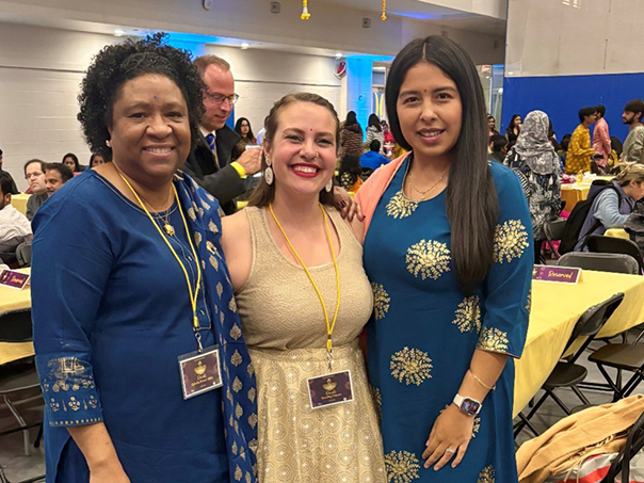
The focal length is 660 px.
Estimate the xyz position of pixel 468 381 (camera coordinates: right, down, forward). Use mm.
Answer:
(354, 338, 1617)

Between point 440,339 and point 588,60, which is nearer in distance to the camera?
point 440,339

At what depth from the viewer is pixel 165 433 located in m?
1.39

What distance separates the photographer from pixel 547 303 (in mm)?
3221

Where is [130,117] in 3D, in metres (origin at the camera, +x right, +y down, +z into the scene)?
(-0.39, -0.25, 1.34)

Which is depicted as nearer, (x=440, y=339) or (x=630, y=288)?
(x=440, y=339)

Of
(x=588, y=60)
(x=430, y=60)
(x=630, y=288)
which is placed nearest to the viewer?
(x=430, y=60)

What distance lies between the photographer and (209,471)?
1.45 m

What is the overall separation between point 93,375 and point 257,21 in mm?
12099

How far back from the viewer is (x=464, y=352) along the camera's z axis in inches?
64.8

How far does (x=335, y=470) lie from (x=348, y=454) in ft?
0.16

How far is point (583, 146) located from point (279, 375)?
9140mm

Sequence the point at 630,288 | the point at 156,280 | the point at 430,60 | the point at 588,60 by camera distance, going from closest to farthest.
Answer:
1. the point at 156,280
2. the point at 430,60
3. the point at 630,288
4. the point at 588,60

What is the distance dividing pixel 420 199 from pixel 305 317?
0.41 meters

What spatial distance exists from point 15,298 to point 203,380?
2335 mm

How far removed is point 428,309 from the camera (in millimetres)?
1626

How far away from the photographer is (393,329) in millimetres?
1659

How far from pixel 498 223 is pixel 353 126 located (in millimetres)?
7134

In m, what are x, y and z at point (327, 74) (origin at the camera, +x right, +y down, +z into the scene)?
(0.14, -4.19, 16.63)

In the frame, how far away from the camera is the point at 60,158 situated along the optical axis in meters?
11.1

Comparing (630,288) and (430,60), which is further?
(630,288)

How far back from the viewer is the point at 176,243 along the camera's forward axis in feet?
4.66

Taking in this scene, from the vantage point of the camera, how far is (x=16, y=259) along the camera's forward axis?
4833 mm
